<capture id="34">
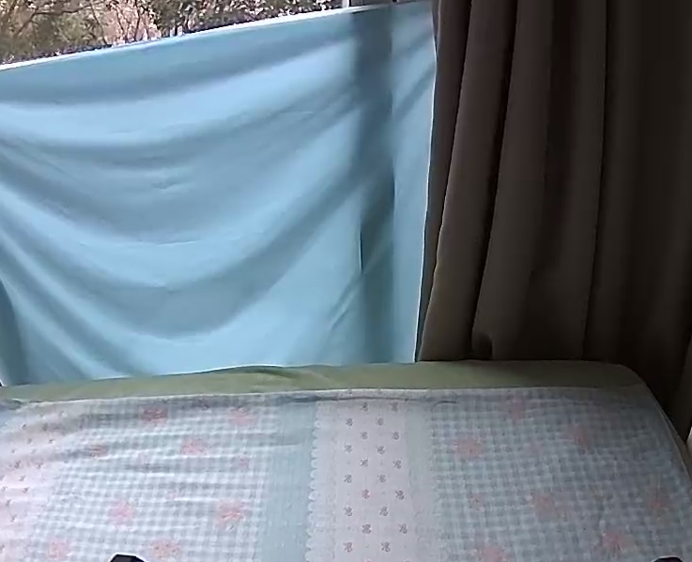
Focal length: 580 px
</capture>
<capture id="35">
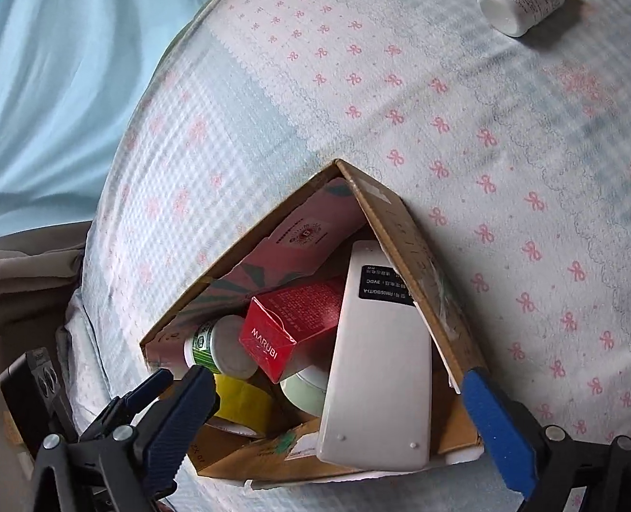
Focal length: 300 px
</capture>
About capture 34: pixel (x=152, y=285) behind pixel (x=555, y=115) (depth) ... 350 millimeters
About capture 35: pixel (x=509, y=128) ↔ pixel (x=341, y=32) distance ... 199 millimeters
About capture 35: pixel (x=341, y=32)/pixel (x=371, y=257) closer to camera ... pixel (x=371, y=257)
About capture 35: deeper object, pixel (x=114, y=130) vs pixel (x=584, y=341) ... pixel (x=114, y=130)
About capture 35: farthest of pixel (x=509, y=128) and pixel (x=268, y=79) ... pixel (x=268, y=79)
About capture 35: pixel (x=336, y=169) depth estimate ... 155 millimeters
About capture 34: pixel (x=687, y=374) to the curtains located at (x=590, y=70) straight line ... 595 millimeters
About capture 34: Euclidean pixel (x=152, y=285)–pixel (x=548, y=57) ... 905 millimeters
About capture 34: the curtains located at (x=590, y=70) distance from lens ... 810 millimeters
